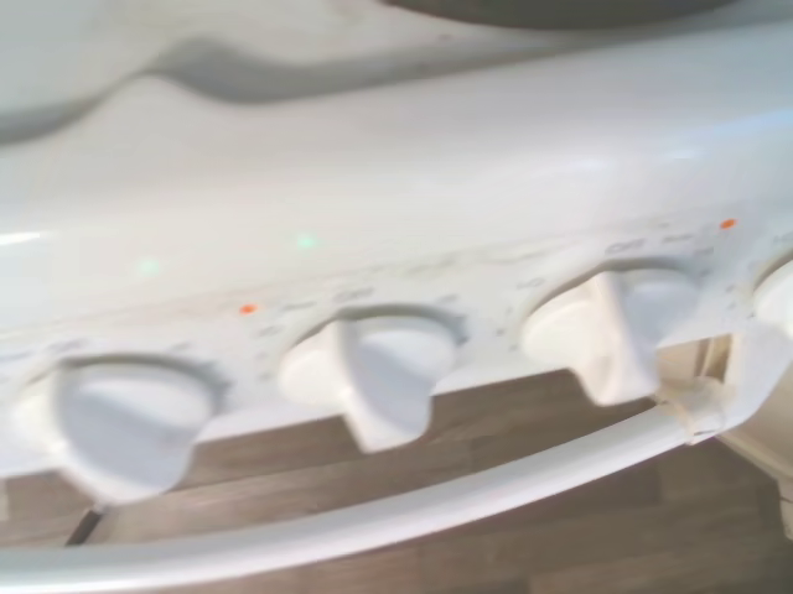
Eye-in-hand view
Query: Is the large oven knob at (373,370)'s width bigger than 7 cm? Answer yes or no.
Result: No.
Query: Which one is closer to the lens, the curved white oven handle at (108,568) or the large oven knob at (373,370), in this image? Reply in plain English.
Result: The large oven knob is nearer.
